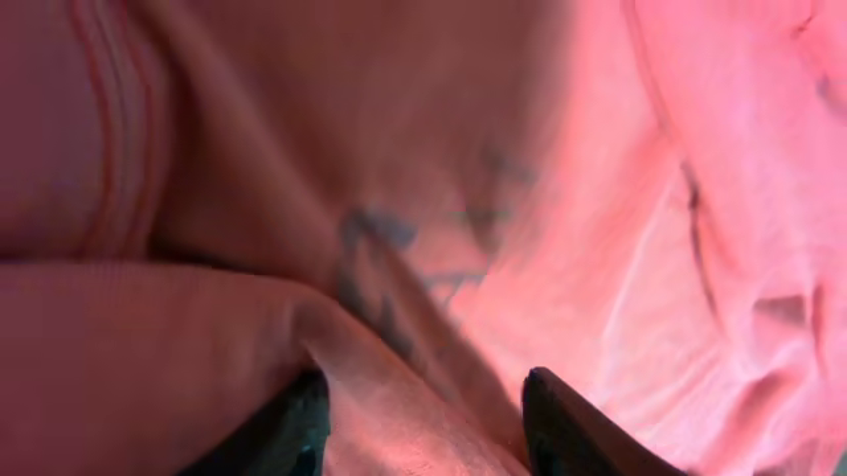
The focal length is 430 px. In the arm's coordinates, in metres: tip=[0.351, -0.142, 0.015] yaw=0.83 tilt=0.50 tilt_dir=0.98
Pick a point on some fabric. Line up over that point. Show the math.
Fabric: pixel (421, 197)
Where the gripper would land: (385, 341)
Gap right in the image ≈ 0.013 m
Gap up in the image ≈ 0.036 m
Image right, in the arm's axes = (cos(yaw), sin(yaw)) = (cos(0.83), sin(0.83)) = (0.675, 0.738)
Image up, in the arm's axes = (-sin(yaw), cos(yaw)) = (-0.738, 0.675)
Move = gap right × image right + gap up × image up = 0.013 × (0.675, 0.738) + 0.036 × (-0.738, 0.675) = (-0.018, 0.034) m
Goal = tip + move = (0.351, -0.142) + (-0.018, 0.034) = (0.333, -0.108) m
Distance to move = √((-0.018)² + 0.034²) = 0.038 m
Lined up before the move (within 0.02 m)? 0.038 ≥ 0.02, so no
